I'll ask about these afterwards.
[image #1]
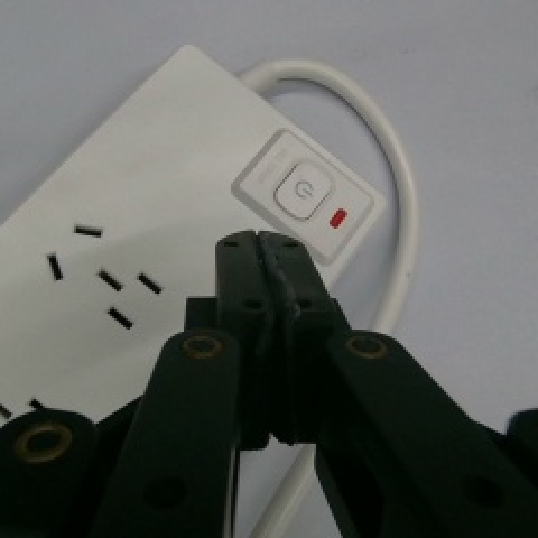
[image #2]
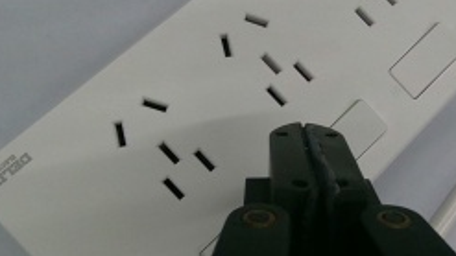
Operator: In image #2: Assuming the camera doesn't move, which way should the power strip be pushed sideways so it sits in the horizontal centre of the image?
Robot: left
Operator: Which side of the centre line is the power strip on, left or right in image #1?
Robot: left
